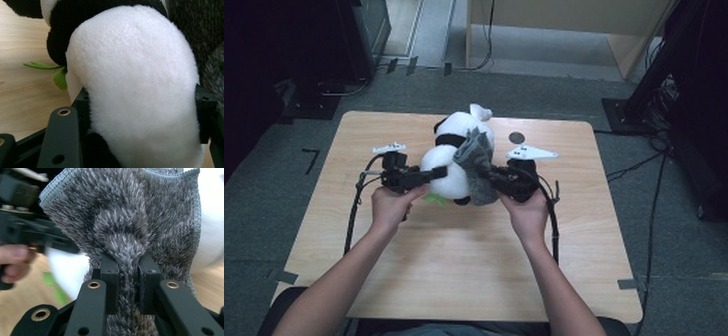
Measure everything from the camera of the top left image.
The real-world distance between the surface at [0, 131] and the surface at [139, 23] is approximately 16.8 centimeters.
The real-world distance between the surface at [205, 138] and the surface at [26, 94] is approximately 19.6 centimeters.
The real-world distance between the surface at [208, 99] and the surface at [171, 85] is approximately 2.0 centimeters.
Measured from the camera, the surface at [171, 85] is 7.4 centimeters away.
